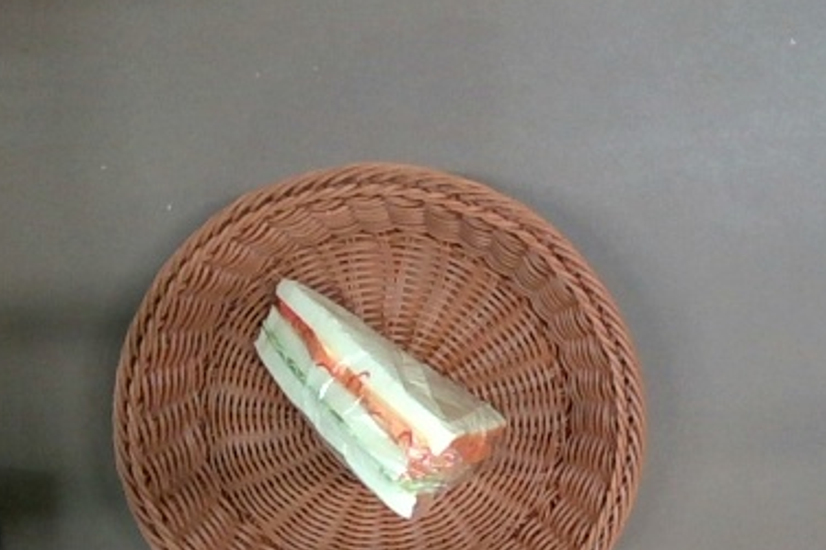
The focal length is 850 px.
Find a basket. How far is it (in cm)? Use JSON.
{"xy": [207, 513], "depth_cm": 50.6}
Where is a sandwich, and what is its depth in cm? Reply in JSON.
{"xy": [371, 393], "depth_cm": 41.7}
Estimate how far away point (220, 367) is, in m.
0.500
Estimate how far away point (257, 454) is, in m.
0.513
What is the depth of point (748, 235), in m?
0.510
